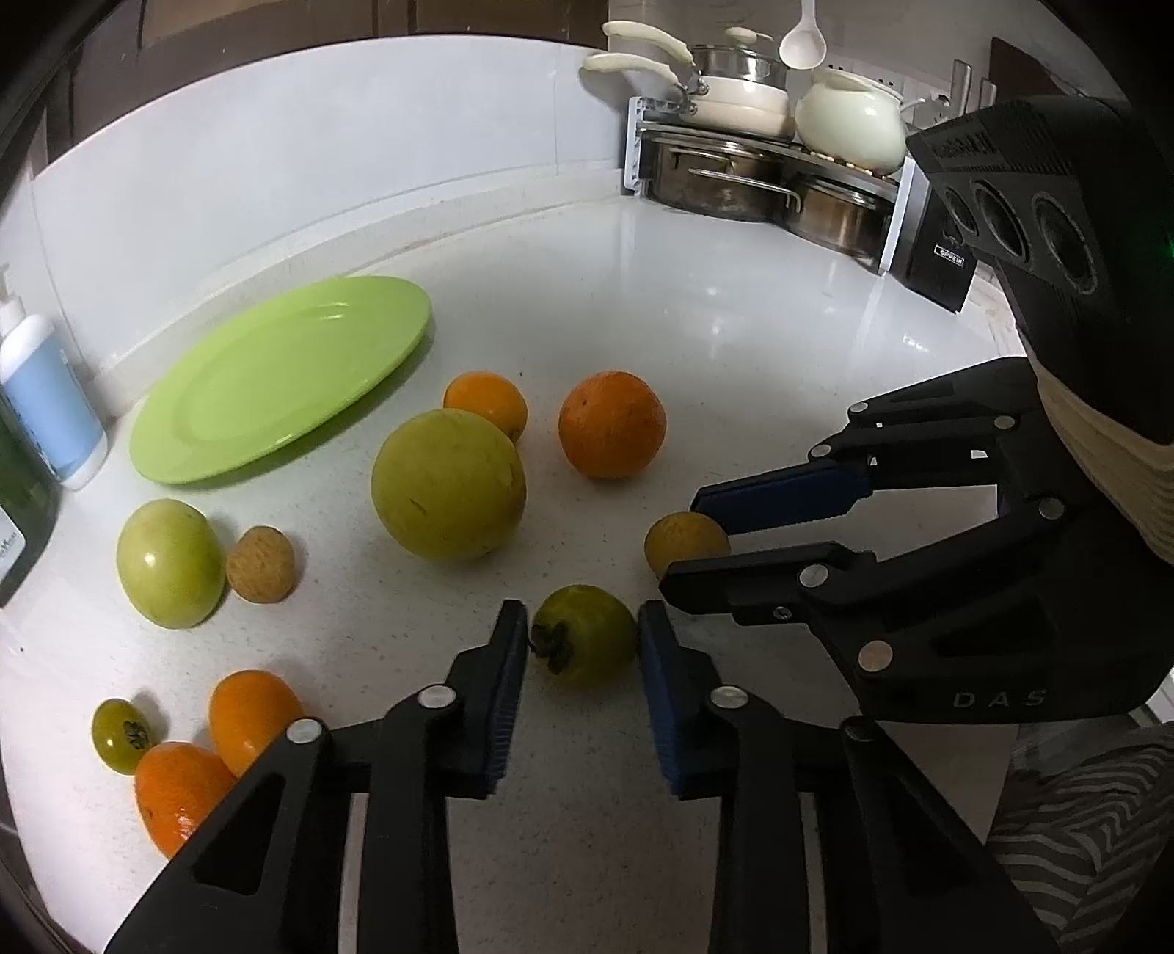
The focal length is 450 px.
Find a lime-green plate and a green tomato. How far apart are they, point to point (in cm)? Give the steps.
Lime-green plate: at (275, 372), depth ≈ 23.3 cm
Green tomato: at (585, 634), depth ≈ 11.2 cm
Difference across the image ≈ 22.8 cm
Depth difference = 23.3 − 11.2 = 12.1 cm
Distance = √(difference across the image² + depth difference²) = √(22.8² + 12.1²) = 25.8 cm
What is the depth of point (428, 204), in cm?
38.1
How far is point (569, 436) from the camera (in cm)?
16.3
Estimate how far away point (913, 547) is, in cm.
15.9
